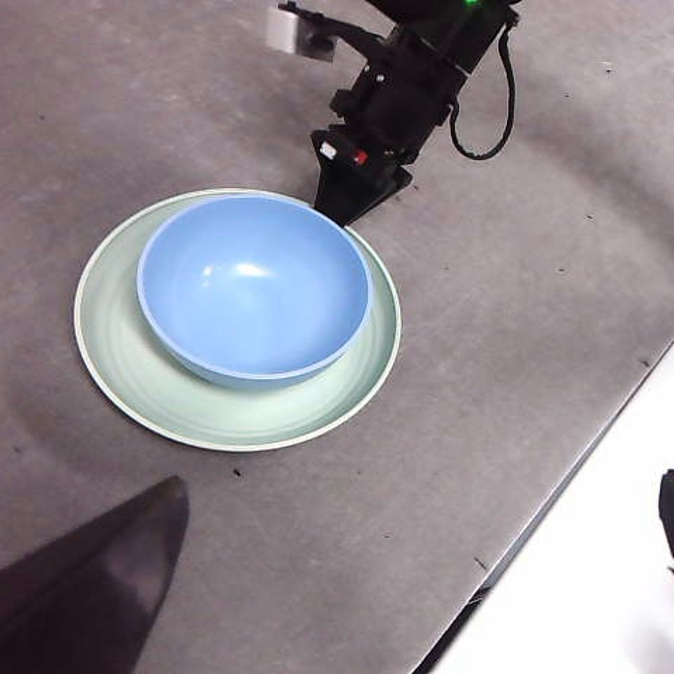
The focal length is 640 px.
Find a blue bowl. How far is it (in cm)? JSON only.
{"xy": [254, 287], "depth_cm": 45.9}
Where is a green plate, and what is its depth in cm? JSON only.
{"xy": [180, 406], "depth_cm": 39.9}
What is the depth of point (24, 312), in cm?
42.2
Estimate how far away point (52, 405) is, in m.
0.390
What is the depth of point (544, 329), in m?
0.510
